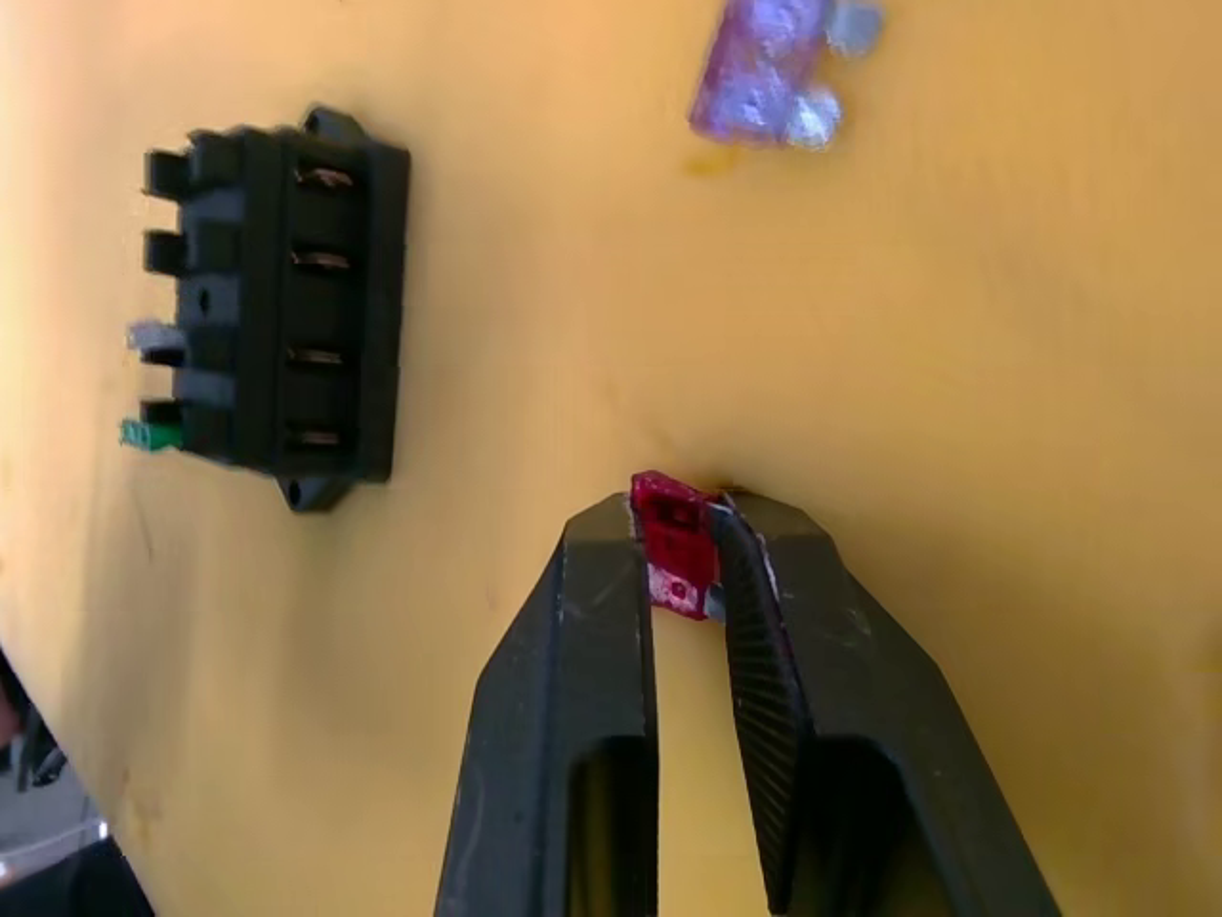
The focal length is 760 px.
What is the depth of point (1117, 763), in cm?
6.7
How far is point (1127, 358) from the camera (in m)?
0.065
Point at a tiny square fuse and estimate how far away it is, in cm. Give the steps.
Location: (673, 543)
Edge pixels: (672, 477), (676, 611)
Apparent span = sqrt((676 - 672)^2 + (611 - 477)^2) = 134 px
Actual span: about 1.8 cm
Depth = focal length * actual span / apparent span = 760 * 1.8 / 134 = 10.2 cm
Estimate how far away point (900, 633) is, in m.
0.072
